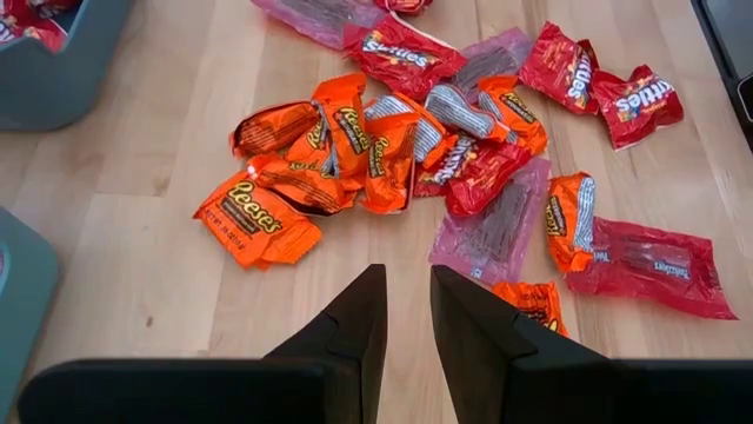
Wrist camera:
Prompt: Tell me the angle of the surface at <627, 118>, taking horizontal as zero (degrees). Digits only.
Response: 21

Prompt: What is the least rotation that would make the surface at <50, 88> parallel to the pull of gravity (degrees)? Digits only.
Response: 8

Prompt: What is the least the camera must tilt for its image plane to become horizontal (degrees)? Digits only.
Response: 23

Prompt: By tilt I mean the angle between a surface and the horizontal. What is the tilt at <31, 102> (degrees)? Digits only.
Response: 82

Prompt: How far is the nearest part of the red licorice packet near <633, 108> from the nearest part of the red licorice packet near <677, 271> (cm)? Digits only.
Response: 6.6

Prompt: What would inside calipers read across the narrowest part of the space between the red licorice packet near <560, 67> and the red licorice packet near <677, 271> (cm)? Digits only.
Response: 9.3

